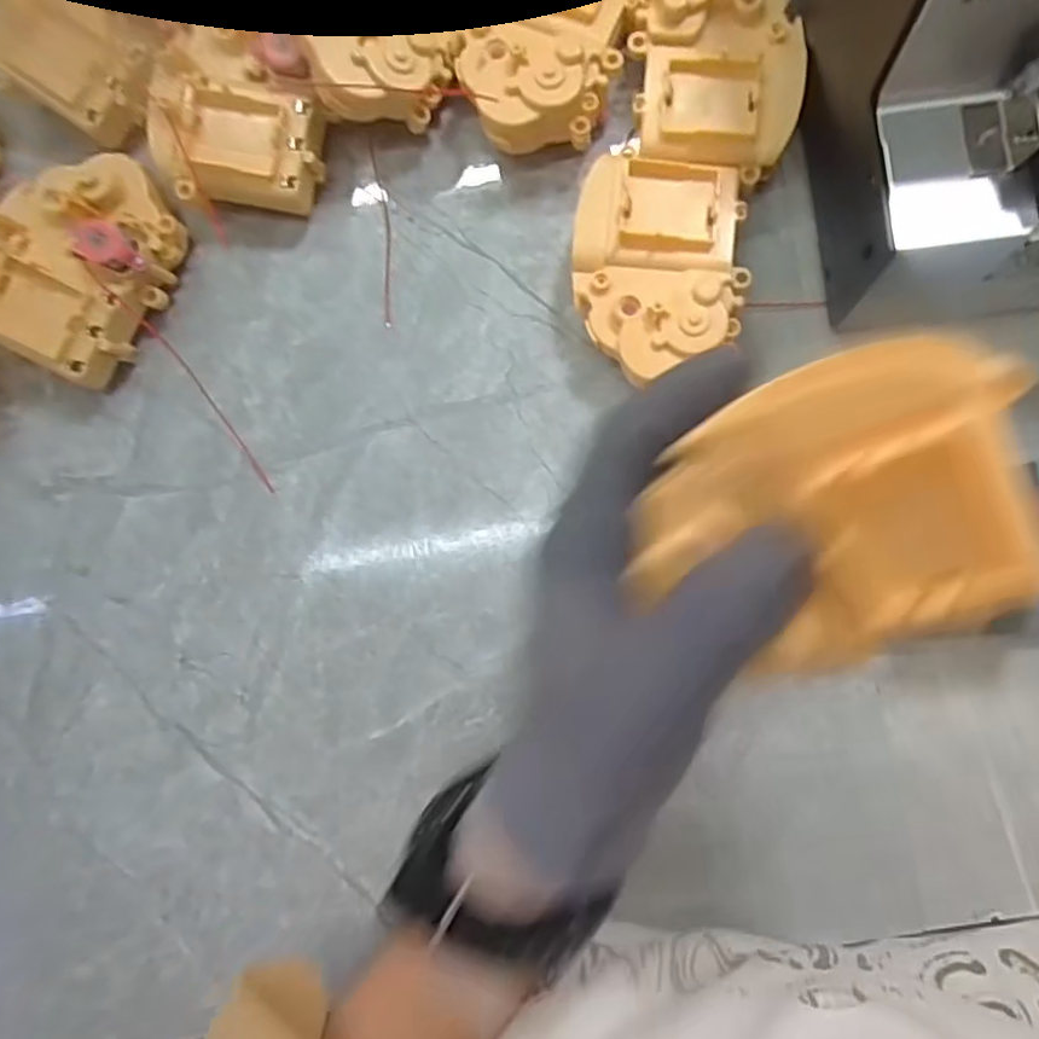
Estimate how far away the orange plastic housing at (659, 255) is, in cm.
29.9
